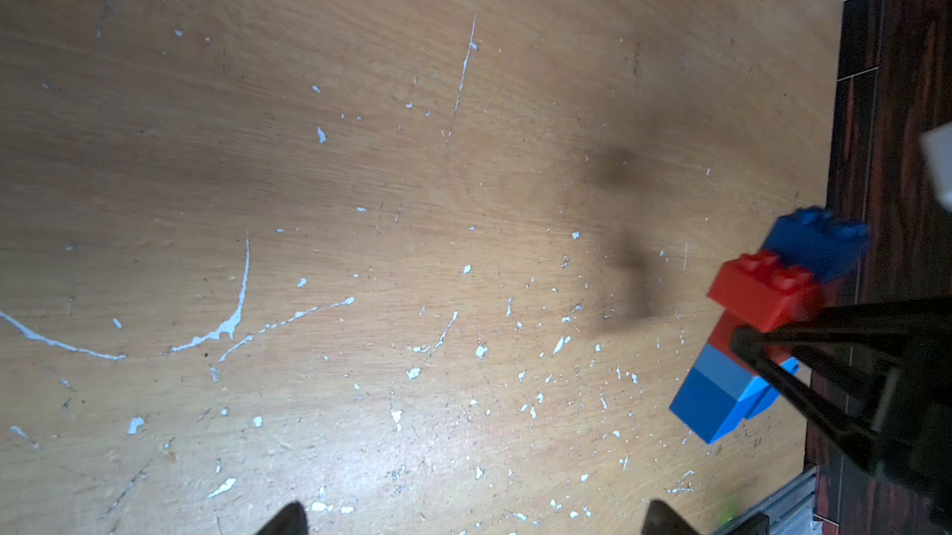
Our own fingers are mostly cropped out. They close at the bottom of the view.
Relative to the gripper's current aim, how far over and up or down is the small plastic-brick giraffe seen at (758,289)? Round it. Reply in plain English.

15 centimeters right and 1 centimeter up to line up with the small plastic-brick giraffe seen at (758,289).

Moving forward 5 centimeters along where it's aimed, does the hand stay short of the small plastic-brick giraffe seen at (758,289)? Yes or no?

Yes

